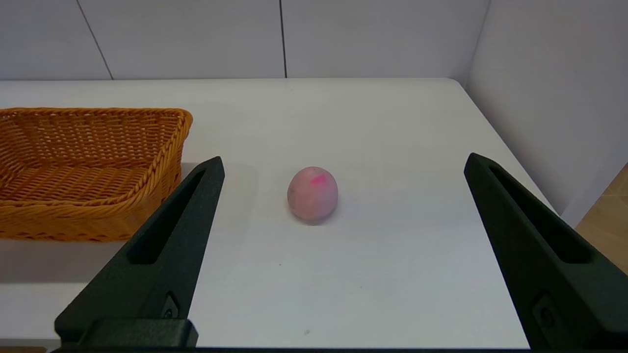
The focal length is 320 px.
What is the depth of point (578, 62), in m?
0.373
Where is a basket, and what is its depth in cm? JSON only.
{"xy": [88, 172], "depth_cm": 42.8}
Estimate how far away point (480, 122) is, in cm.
52.9
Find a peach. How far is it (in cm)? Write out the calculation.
Position in the image: (312, 194)
Edge pixels: (297, 217), (329, 172)
Size in the image = √((329 - 297)² + (217 - 172)²) = 55 px
Actual size ≈ 6.1 cm
Distance from the camera = focal length · actual size / size in the image = 320 · 6.1 / 55 = 35.5 cm
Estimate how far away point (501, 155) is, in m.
0.454
